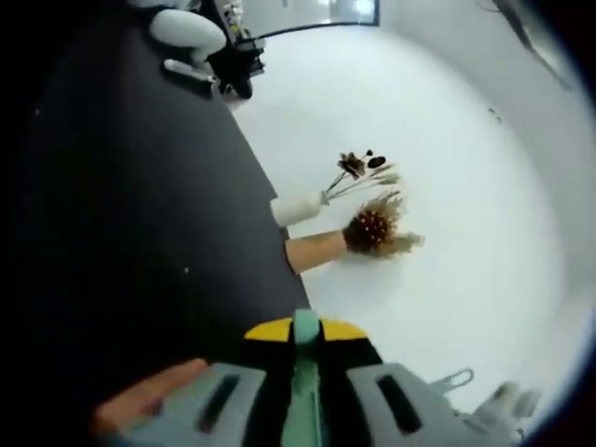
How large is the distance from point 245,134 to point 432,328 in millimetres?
1038

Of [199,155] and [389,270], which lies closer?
[199,155]

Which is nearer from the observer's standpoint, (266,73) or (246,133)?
(246,133)

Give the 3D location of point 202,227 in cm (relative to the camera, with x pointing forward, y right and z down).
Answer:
(13.0, -7.7, 0.1)

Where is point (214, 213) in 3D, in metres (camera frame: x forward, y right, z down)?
(0.157, -0.080, -0.011)

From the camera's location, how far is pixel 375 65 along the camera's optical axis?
866mm

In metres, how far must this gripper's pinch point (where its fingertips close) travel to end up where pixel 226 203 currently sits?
0.13

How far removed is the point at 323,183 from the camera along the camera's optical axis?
649 mm

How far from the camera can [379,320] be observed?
499mm

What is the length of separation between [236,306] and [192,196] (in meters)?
0.09

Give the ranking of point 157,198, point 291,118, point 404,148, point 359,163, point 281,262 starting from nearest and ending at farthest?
1. point 157,198
2. point 281,262
3. point 359,163
4. point 404,148
5. point 291,118

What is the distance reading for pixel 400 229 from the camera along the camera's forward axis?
56.8cm

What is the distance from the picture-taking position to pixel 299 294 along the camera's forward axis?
435 mm

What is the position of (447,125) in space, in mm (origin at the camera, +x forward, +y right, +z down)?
(676, 687, -493)

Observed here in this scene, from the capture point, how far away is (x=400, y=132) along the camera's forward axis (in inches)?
26.76

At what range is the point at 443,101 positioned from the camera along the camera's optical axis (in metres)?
0.73

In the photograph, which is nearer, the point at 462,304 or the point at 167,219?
the point at 167,219

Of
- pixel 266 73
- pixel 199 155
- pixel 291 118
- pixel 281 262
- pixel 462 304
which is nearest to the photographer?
pixel 199 155

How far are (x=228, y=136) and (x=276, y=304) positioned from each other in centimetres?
25.2

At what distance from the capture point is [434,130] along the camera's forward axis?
670 mm

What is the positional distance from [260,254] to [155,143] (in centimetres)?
19.2

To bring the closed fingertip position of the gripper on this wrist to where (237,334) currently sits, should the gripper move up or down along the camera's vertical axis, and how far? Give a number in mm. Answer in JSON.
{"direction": "down", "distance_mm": 32}

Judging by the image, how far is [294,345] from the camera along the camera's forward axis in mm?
87

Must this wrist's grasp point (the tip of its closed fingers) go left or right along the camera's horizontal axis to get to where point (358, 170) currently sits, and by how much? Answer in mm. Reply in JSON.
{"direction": "right", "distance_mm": 115}

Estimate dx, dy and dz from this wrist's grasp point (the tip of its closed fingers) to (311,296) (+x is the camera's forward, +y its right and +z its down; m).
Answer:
(0.425, 0.016, 0.157)

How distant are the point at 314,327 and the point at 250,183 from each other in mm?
278

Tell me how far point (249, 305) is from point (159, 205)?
11.8cm
